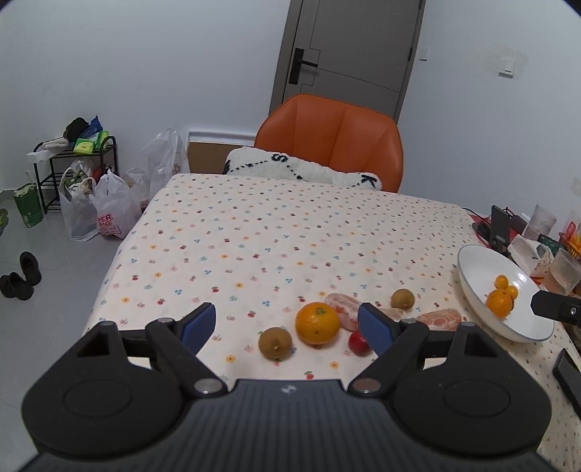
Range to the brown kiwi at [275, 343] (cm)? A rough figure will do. 20
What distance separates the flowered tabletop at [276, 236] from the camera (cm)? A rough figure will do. 36
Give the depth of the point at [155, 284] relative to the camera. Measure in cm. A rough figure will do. 25
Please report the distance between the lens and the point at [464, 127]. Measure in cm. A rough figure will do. 107
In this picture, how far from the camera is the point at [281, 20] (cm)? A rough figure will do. 119
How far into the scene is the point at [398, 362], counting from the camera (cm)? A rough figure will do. 7
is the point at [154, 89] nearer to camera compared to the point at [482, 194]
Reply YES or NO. NO
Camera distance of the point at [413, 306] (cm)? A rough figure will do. 28
